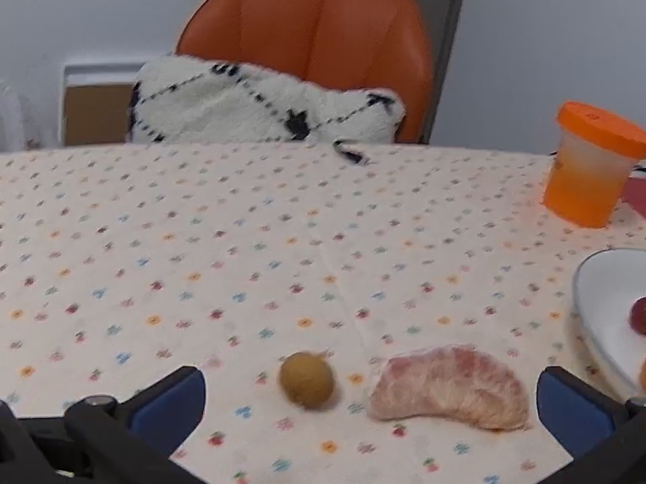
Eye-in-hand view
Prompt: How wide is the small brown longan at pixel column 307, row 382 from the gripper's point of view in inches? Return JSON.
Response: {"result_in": 1.0}

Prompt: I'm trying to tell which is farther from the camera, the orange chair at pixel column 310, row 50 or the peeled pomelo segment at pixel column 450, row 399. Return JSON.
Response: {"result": "orange chair"}

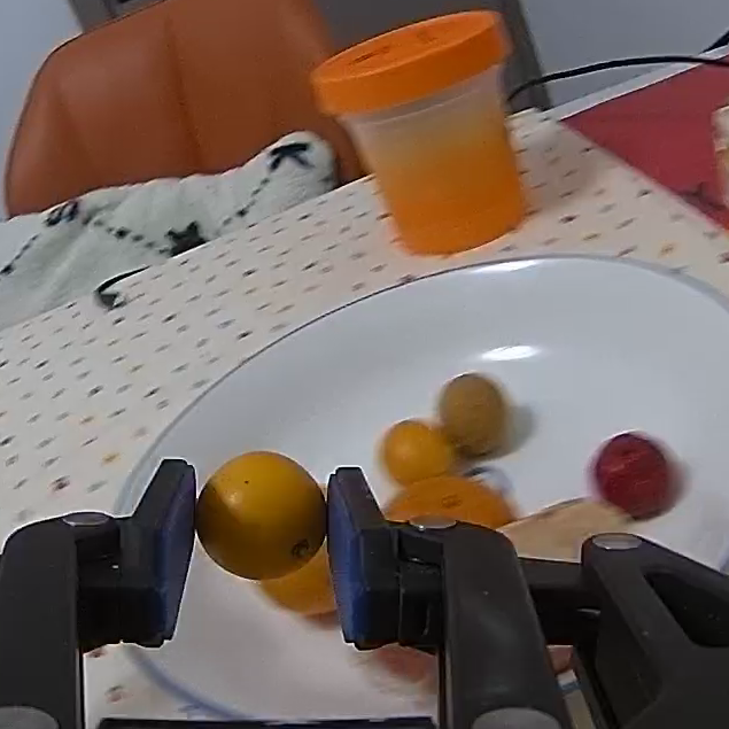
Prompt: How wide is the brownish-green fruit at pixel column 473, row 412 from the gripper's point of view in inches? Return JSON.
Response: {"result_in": 0.9}

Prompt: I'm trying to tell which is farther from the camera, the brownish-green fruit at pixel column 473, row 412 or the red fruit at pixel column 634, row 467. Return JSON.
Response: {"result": "brownish-green fruit"}

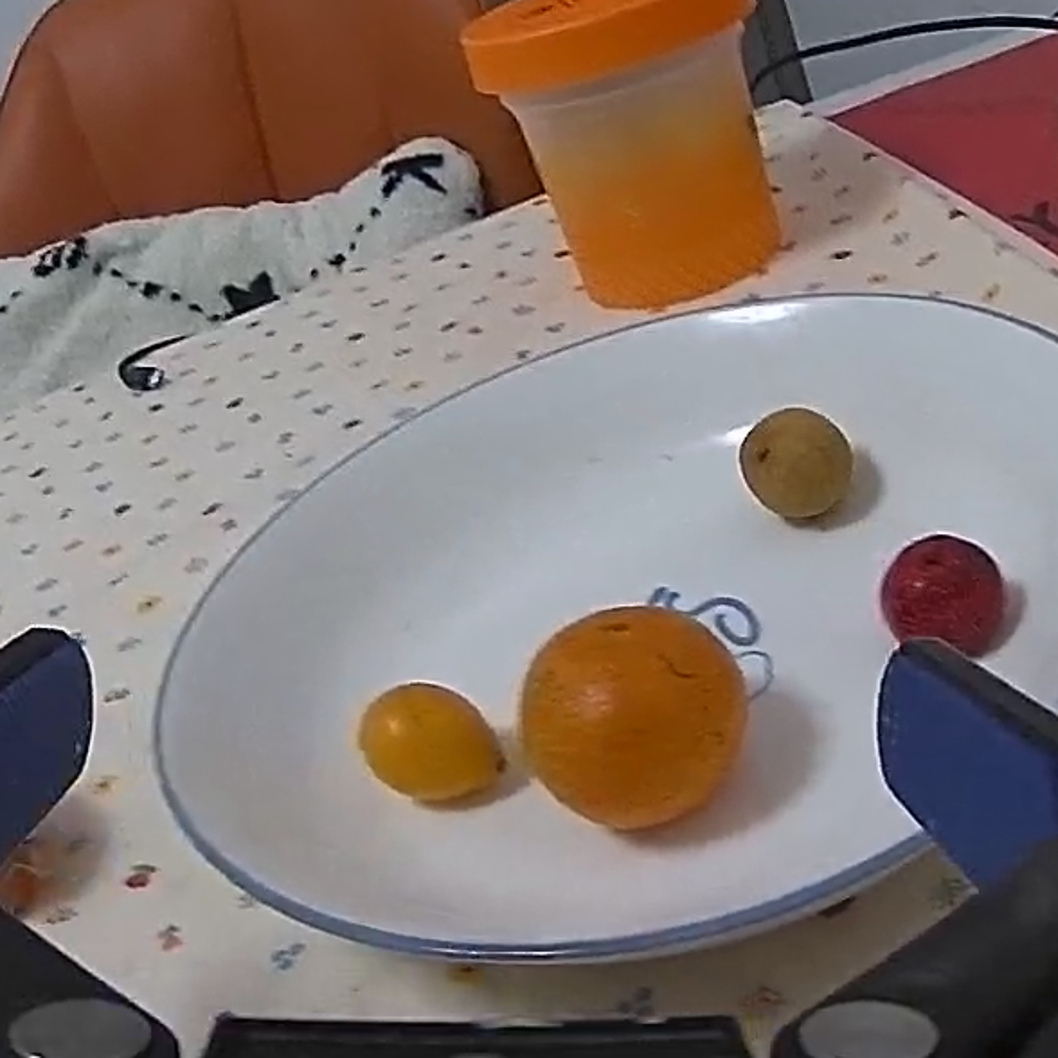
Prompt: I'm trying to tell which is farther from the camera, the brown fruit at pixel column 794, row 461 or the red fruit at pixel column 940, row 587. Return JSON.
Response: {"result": "brown fruit"}

